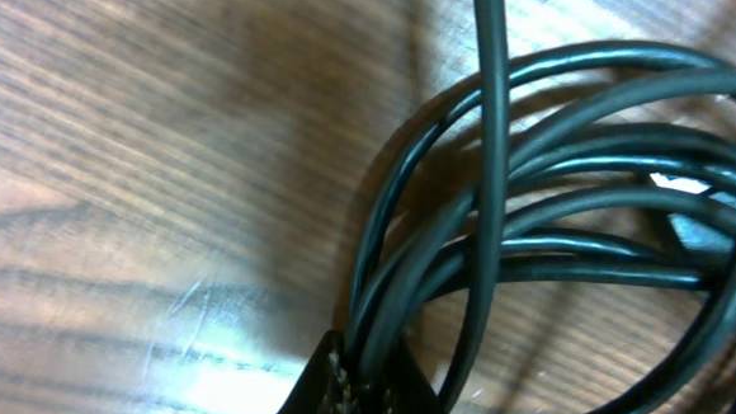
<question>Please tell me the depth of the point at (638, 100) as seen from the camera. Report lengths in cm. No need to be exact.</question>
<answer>approximately 7 cm</answer>
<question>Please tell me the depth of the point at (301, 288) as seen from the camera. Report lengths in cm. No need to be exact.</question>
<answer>approximately 9 cm</answer>
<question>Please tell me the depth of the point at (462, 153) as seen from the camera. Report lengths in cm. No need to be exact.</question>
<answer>approximately 9 cm</answer>
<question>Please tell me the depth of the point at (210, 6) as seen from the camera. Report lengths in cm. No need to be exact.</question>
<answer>approximately 8 cm</answer>
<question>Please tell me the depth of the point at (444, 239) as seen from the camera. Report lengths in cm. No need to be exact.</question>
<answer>approximately 8 cm</answer>
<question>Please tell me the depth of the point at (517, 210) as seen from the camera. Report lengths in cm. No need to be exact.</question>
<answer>approximately 8 cm</answer>
